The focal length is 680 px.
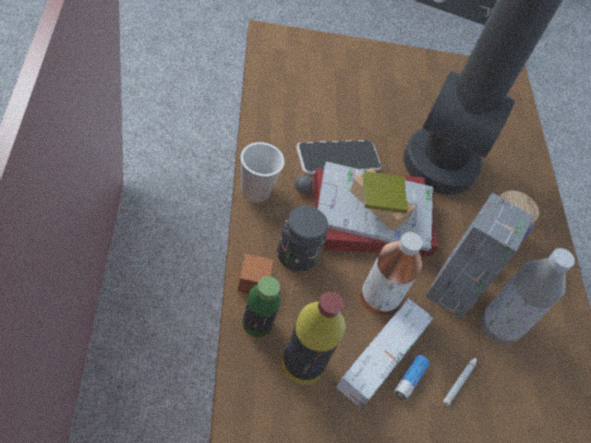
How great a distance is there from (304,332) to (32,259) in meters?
0.39

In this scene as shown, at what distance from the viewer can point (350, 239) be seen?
3.576 ft

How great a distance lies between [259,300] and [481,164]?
0.54 metres

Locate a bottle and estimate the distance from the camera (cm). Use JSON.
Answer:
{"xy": [314, 339], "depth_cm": 85.9}

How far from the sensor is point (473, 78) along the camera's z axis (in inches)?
41.94

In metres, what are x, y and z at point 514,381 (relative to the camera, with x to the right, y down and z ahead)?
(0.331, 0.242, 1.029)

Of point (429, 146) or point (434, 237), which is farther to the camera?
point (429, 146)

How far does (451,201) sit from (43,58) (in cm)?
71.5

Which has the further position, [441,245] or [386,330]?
[441,245]

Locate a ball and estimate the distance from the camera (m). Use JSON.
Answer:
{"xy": [304, 184], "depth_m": 1.141}

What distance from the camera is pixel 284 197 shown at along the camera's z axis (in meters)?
1.15

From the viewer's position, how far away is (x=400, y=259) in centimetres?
95.4

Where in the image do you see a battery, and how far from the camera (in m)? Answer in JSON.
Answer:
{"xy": [411, 377], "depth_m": 0.977}

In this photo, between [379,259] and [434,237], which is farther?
[434,237]

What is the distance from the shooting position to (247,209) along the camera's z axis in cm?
112.3

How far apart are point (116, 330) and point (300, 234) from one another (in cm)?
79.0

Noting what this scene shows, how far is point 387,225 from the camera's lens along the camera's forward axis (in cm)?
110.4

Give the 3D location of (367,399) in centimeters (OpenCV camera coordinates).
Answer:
(9.8, 24.2, 93.1)

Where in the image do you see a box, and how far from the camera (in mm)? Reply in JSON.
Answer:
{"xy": [479, 256], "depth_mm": 963}

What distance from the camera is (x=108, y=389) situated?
1531 millimetres

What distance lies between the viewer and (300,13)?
244.6 cm
